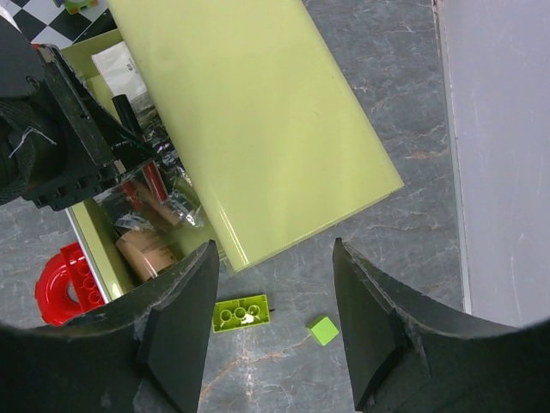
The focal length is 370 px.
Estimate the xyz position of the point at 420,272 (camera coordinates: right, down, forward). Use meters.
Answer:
(0.192, 0.086, 0.484)

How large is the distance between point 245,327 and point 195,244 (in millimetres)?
119

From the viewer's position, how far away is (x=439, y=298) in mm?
481

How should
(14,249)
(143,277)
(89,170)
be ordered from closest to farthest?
(89,170) < (143,277) < (14,249)

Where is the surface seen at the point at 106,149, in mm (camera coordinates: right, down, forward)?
(-118, -40, 259)

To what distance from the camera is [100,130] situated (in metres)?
0.282

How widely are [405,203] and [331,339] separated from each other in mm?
205

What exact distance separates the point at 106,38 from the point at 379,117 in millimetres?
356

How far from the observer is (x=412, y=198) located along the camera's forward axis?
50.7cm

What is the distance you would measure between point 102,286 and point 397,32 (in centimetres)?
53.6

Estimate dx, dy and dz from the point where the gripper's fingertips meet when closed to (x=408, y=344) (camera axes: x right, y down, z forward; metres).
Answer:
(0.023, 0.007, -0.085)

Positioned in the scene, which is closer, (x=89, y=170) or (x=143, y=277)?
(x=89, y=170)

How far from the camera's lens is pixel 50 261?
41.1 centimetres

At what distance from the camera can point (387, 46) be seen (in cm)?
55.6

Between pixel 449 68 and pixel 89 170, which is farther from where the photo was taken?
pixel 449 68

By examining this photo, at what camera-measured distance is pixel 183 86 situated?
295mm

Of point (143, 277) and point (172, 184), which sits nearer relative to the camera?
point (143, 277)

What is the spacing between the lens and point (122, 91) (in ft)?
1.125

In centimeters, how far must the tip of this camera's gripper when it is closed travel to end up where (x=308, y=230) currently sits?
12.9

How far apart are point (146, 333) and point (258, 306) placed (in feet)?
1.192

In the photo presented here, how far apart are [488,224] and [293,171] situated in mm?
367

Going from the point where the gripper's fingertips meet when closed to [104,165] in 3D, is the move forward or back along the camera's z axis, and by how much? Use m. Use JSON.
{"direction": "forward", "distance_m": 0.094}

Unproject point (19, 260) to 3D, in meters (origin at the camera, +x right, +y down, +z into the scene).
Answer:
(-0.284, 0.060, 0.413)

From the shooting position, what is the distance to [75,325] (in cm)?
6.6

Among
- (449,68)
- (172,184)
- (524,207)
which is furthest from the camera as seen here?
(449,68)

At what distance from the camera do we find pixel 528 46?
18.01 inches

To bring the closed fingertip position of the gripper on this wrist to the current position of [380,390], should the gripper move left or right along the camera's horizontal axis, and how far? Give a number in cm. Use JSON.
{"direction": "right", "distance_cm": 2.3}
